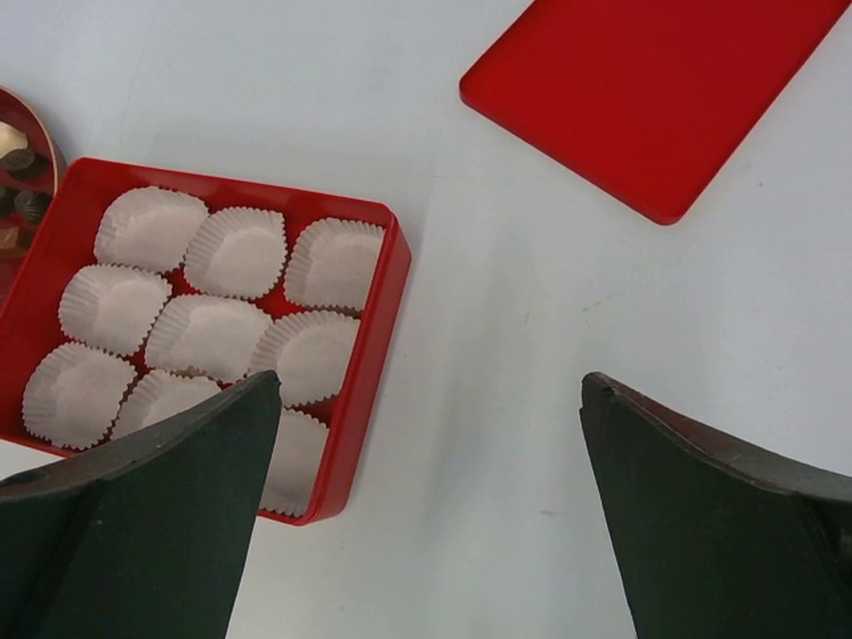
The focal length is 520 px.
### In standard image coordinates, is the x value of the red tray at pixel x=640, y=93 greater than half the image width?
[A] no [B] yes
B

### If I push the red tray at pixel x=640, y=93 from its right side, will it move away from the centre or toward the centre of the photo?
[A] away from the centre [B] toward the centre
B

